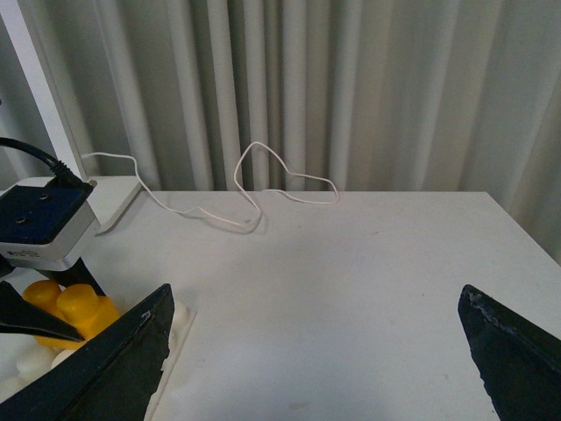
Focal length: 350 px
Of the point at (71, 99) and the yellow block located at (74, 307), the one in front from the camera's view is the yellow block located at (74, 307).
Looking through the camera, the point at (147, 139) is about 23.3 inches away.
The camera is separated from the point at (465, 187) by 24.8 inches.
The point at (497, 394) sits 3.3 inches from the camera.
The camera depth at the point at (270, 47) is 20.2 inches.
The distance from the camera to the point at (280, 396) is 11.2 inches.
